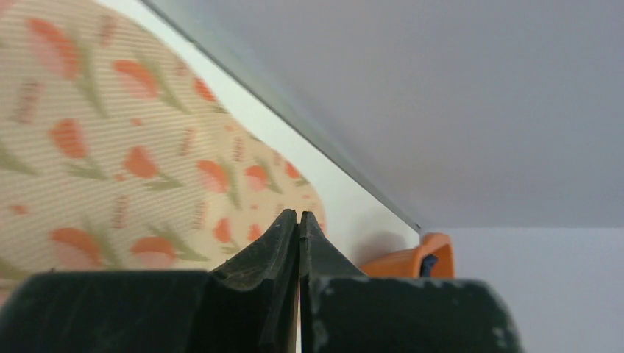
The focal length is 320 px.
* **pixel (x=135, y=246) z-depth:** 194 millimeters
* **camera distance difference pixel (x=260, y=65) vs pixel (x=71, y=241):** 174 millimeters
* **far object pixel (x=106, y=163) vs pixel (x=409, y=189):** pixel (x=409, y=189)
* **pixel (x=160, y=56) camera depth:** 214 millimeters
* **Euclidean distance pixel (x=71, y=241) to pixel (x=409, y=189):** 553 millimeters
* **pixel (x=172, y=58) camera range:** 222 millimeters
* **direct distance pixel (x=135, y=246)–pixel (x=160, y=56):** 126 millimeters
